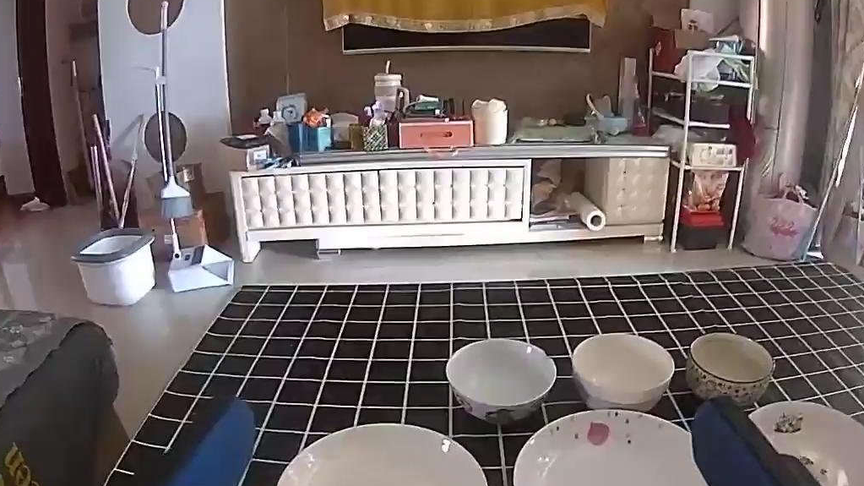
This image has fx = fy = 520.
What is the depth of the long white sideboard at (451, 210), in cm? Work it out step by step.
Real size ≈ 36.5 cm
Edge pixels: (448, 152), (453, 245)
Apparent size = √((453 − 448)² + (245 − 152)²) = 93 px
Distance = focal length × real size ÷ apparent size = 520 × 36.5 ÷ 93 = 204.1 cm
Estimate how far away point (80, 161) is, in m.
3.101
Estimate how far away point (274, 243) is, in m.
2.175
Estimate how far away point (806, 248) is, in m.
1.924
